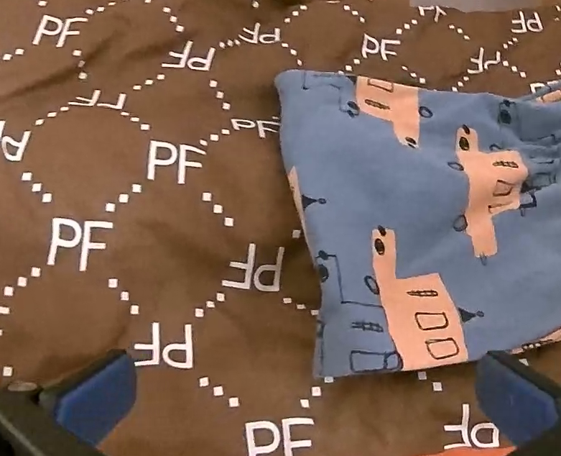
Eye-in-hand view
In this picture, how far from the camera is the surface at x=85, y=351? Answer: Somewhere near 24.9cm.
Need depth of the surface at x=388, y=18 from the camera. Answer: 42.5cm, roughly.
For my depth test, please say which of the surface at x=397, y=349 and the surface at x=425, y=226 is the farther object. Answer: The surface at x=425, y=226 lies farther out.
